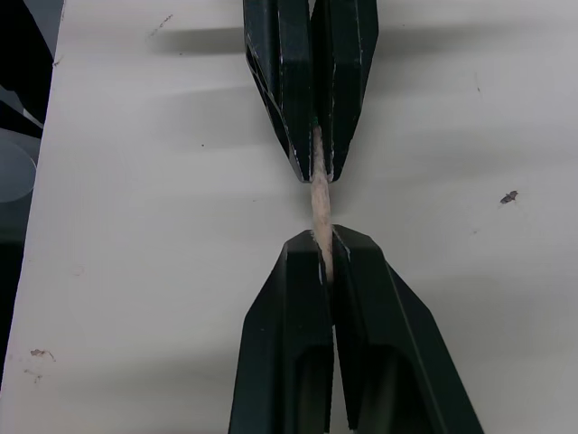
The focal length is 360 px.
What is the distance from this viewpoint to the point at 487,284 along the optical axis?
0.104 metres

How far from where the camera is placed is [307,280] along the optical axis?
0.069 meters

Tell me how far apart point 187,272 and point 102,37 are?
4.23 inches

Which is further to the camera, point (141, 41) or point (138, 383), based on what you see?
point (141, 41)

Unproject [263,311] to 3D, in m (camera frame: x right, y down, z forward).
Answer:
(-0.005, 0.019, 0.067)

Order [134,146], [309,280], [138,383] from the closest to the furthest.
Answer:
[309,280] < [138,383] < [134,146]

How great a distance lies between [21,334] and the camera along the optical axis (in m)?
0.103

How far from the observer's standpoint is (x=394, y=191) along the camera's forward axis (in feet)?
0.377

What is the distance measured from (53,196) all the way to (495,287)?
0.145 meters

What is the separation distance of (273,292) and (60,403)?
0.074 m

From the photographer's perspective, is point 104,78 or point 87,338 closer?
point 87,338

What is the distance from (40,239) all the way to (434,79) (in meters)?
0.149

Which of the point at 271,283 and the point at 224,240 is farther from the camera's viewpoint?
the point at 224,240

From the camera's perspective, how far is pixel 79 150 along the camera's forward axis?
0.413 feet

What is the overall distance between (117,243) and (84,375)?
39 mm

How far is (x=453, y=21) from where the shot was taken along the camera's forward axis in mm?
144

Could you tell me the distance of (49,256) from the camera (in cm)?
11.2

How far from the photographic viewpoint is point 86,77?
0.137 meters

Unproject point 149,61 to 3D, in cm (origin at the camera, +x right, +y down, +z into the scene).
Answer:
(-5.5, -6.0, 13.9)

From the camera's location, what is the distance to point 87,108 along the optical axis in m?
0.132

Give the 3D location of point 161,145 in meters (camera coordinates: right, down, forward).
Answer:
(-0.045, -0.024, 0.125)

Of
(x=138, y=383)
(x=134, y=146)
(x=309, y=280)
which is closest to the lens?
(x=309, y=280)

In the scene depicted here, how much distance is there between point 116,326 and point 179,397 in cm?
2.8
